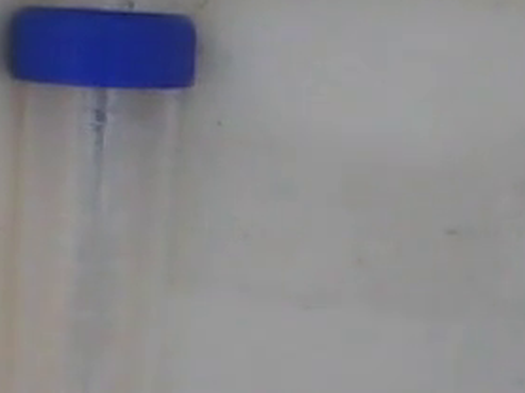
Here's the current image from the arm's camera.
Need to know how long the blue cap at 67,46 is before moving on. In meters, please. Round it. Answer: 0.04
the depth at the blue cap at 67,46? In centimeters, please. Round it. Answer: 17
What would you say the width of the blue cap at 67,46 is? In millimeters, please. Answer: 14
